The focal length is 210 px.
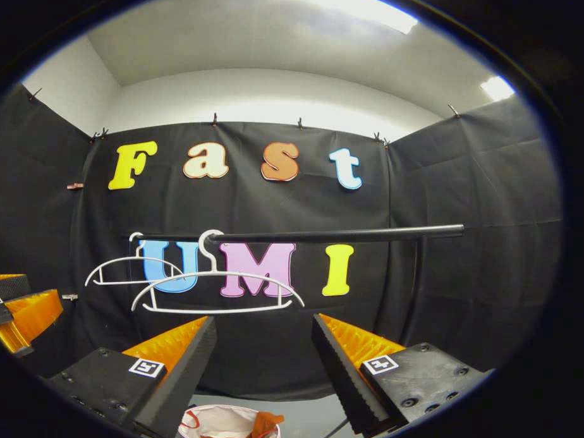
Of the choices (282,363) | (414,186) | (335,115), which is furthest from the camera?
(335,115)

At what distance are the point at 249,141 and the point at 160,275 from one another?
900 millimetres

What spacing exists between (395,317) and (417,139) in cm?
126.4

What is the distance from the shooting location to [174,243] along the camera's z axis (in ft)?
2.590

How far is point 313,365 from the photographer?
34.74 inches

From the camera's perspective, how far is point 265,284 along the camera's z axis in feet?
2.822

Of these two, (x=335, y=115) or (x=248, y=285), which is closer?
(x=248, y=285)

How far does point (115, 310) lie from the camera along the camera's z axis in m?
0.628

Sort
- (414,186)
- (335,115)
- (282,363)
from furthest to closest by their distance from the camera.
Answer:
1. (335,115)
2. (414,186)
3. (282,363)

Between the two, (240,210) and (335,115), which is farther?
(335,115)

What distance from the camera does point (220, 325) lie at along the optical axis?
0.756 m

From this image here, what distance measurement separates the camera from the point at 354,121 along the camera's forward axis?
1.375 m

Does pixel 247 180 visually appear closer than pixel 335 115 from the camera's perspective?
Yes

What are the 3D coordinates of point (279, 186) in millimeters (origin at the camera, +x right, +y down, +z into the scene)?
(-62, -185, 1011)

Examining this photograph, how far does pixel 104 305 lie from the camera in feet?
1.986

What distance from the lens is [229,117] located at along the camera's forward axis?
1.130m

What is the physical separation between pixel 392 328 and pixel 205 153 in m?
1.537

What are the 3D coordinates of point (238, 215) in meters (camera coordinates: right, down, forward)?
(-0.248, -0.021, 0.920)

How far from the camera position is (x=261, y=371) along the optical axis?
2.536 ft

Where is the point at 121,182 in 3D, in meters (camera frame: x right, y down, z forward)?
(-0.867, -0.229, 0.752)

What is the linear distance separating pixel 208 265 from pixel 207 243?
524mm

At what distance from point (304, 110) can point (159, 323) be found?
1.762m

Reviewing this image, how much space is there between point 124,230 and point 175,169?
435 millimetres
